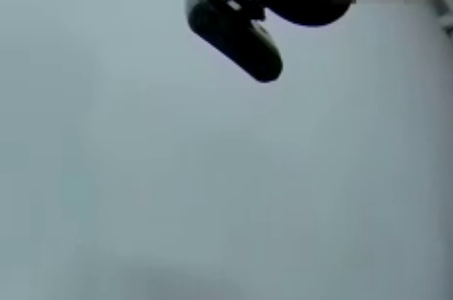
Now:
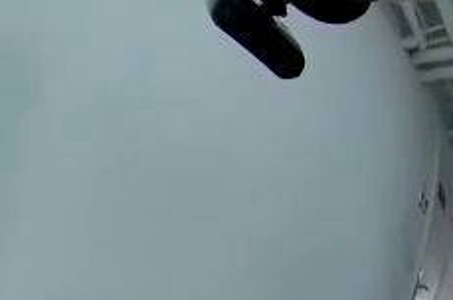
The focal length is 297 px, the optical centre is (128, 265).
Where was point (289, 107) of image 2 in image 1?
[327, 95]
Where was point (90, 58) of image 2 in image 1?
[99, 55]
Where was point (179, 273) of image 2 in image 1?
[213, 287]
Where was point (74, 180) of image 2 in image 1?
[88, 189]
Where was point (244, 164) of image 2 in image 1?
[282, 161]
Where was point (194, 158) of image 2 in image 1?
[225, 157]
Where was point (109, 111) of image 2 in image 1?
[124, 110]
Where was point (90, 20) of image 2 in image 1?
[96, 16]
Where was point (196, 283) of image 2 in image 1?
[234, 297]
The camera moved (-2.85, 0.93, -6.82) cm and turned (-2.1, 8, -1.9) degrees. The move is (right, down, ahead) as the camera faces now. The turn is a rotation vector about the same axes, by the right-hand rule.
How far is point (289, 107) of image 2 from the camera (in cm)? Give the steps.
In image 1: (327, 95)
Lens distortion: too large to triangulate
Depth ≈ 75.3 cm
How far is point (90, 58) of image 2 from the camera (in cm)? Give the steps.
In image 1: (99, 55)
Lens distortion: too large to triangulate
Depth ≈ 51.2 cm
